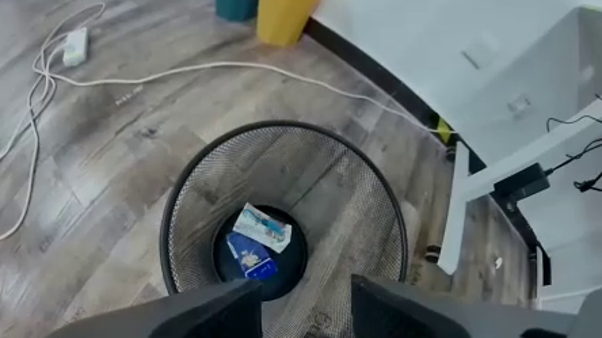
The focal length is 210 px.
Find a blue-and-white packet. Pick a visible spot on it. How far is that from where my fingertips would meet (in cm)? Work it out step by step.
Where the fingertips would meet: pixel (321, 271), depth ≈ 11.0 cm
Blue-and-white packet: pixel (262, 235), depth ≈ 39.2 cm
Ahead = object depth − fingertip depth = 39.2 − 11.0 = 28.2 cm
Right of the fingertips ≈ -9.7 cm
Down from the fingertips ≈ 6.2 cm
Straight-line distance = √(ahead² + right² + down²) = √(28.2² + (-9.7)² + 6.2²) = 30.5 cm
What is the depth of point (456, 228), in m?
0.575
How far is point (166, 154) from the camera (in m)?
0.438
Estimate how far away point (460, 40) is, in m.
0.552
